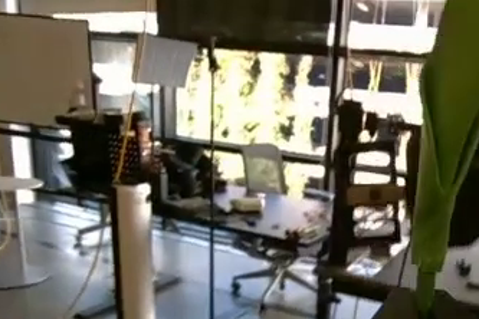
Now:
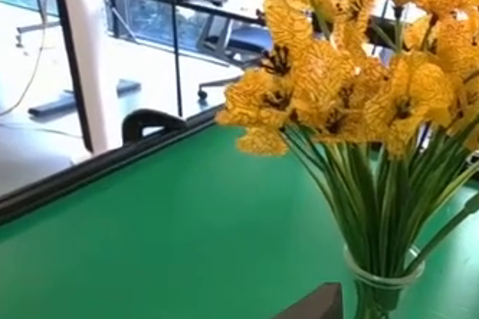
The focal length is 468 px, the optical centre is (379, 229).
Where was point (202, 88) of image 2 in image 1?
[236, 280]
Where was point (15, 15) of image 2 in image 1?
[79, 215]
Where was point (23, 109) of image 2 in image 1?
[70, 315]
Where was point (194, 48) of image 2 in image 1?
[232, 245]
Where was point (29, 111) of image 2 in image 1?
[74, 316]
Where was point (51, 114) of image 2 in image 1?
[93, 317]
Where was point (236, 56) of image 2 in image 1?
[268, 252]
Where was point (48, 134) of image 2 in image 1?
out of view
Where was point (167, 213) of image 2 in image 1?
out of view
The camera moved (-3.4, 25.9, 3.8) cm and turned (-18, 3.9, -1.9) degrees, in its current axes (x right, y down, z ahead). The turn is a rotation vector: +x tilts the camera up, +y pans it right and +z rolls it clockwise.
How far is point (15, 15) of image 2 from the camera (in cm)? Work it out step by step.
Same point in image 1: (79, 215)
Lens distortion: too large to triangulate
Depth: about 360.5 cm
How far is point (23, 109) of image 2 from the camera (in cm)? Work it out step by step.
Same point in image 1: (70, 315)
Lens distortion: too large to triangulate
Depth: about 256.4 cm
